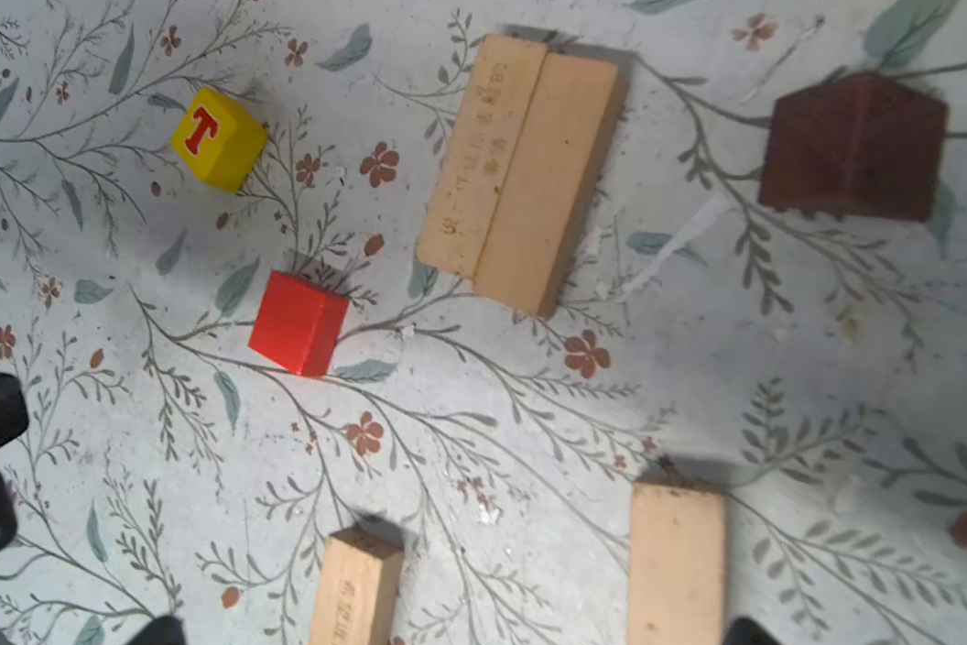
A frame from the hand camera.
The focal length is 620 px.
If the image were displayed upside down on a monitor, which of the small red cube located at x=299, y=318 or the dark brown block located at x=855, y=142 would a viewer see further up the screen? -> the small red cube
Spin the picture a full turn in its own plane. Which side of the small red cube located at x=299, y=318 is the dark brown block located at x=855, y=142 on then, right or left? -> right
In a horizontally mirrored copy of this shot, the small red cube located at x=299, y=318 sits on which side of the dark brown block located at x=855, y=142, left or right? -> right
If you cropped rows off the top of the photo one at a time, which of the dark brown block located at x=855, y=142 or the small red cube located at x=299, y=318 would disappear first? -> the dark brown block
